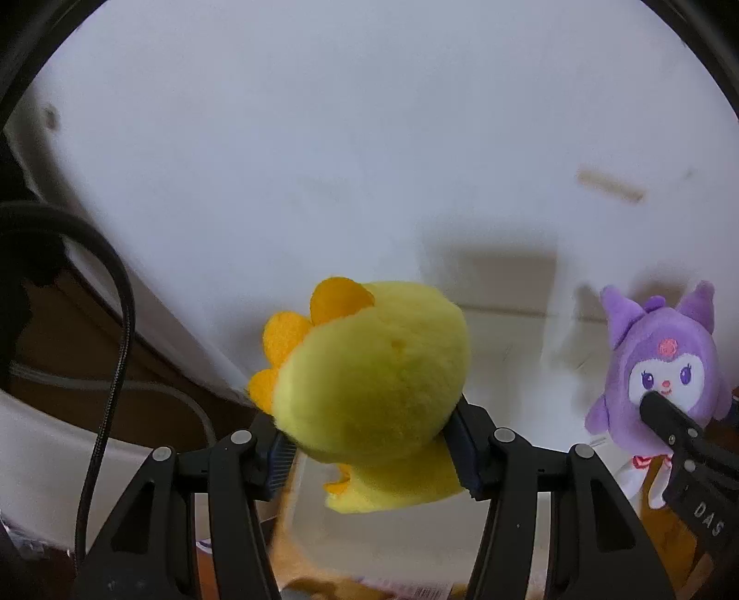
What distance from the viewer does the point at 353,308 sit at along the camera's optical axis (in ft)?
0.298

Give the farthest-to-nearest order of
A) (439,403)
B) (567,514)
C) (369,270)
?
1. (369,270)
2. (439,403)
3. (567,514)

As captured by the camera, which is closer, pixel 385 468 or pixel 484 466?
pixel 484 466

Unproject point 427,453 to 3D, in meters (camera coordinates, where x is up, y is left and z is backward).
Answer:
(-0.052, -0.022, -0.092)

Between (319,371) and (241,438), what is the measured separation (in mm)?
35

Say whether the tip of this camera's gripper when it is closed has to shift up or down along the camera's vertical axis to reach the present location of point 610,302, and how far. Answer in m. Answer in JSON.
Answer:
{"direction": "up", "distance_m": 0.040}

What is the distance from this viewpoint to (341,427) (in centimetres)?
8.0

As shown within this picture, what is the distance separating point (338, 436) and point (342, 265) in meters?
0.204

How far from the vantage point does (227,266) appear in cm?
28.2

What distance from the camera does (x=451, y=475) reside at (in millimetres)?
90

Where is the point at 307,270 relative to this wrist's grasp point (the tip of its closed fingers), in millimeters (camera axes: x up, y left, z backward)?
(75, 58, -145)

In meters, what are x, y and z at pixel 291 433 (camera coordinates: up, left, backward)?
(-0.040, 0.025, -0.084)

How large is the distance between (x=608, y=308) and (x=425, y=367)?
14.0 cm

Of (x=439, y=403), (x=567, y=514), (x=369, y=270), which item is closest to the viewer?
(x=567, y=514)

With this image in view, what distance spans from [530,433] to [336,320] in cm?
25.8

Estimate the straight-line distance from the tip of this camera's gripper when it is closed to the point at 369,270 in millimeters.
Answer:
155

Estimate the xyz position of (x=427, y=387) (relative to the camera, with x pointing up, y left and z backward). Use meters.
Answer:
(-0.024, -0.019, -0.085)

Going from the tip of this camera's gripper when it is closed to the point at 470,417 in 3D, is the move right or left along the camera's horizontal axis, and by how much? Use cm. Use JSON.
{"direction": "right", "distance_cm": 3.6}

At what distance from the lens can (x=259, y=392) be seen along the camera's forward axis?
0.310 ft

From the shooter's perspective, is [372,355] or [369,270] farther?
[369,270]

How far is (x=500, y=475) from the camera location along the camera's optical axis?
0.207 ft

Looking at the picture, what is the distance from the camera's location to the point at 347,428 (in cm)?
8.0

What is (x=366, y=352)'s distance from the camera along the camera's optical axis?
83 millimetres

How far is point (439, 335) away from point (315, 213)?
0.562 feet

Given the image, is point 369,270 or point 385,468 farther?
point 369,270

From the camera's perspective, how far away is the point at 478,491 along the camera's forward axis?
0.064 m
